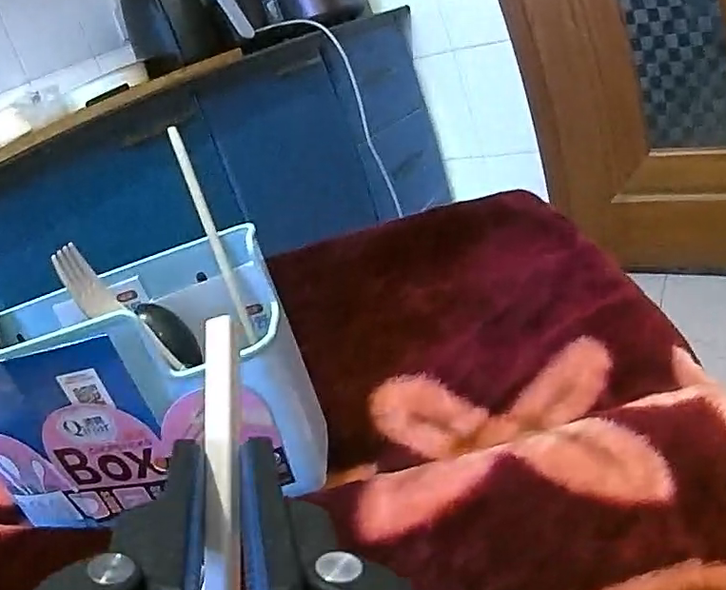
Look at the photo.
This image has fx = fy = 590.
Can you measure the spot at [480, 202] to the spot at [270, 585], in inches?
approximately 19.8 in
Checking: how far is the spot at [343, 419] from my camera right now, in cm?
approximately 32.7 cm
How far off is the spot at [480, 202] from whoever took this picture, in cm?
approximately 54.5 cm
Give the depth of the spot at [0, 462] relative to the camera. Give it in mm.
approximately 258 mm
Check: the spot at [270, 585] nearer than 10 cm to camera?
yes
